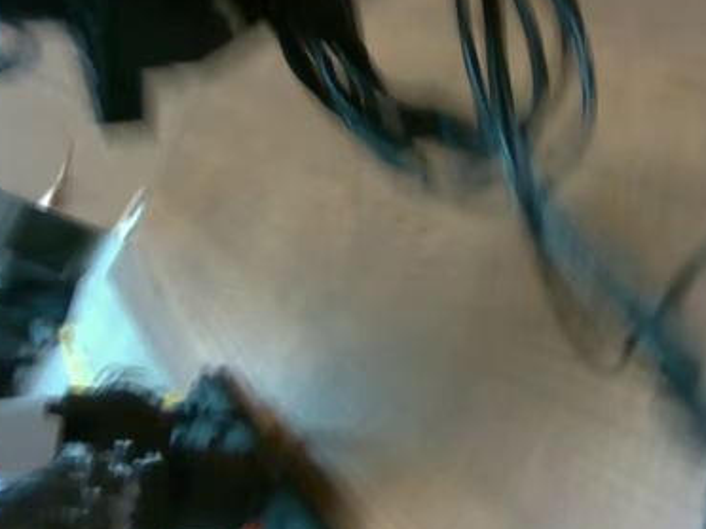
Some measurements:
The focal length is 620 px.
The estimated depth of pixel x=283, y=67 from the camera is 741 mm.
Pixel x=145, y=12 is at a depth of 155 mm.
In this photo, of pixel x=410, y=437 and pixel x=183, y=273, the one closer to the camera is pixel x=410, y=437.
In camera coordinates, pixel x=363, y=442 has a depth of 429 mm.
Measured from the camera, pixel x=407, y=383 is 417 mm away.
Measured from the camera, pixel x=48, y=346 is 3788 mm away.
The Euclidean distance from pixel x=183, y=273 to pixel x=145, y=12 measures 610 mm.
